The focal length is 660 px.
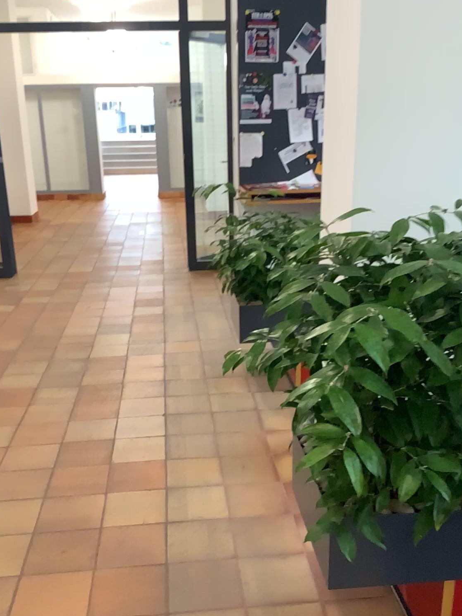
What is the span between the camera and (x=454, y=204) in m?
1.79

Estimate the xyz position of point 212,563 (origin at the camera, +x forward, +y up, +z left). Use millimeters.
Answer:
(2305, -902, 64)

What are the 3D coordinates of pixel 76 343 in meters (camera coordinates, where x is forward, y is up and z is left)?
(4.61, -0.25, 1.08)

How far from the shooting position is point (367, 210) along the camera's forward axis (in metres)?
2.32

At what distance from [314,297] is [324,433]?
0.38m

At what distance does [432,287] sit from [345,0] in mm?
1323

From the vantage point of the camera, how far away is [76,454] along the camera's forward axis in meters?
3.07

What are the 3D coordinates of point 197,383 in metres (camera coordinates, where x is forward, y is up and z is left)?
(3.86, -0.44, 0.20)

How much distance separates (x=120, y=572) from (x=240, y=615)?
1.54 feet

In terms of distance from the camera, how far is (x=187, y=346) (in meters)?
4.46

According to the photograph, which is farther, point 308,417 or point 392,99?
point 392,99

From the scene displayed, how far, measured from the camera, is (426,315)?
1605 millimetres

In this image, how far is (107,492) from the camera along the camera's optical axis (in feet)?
9.06

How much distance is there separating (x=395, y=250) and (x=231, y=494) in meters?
1.42

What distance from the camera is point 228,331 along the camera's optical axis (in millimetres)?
4349

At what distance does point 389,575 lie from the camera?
67.3 inches

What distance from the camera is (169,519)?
256 cm

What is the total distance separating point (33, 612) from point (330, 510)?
1.09 metres

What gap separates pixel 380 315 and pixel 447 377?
234 mm
